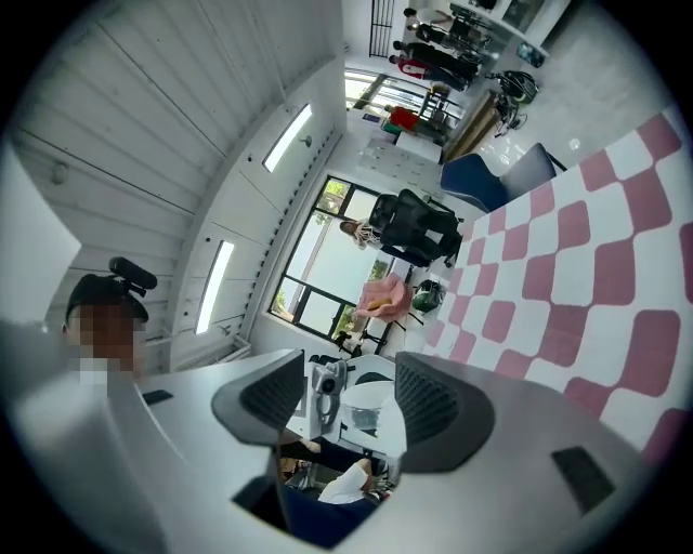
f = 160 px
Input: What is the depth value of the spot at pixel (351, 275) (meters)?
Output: 3.55
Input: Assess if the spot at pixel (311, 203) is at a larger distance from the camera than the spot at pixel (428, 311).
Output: yes
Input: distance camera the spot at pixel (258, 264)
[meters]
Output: 3.04
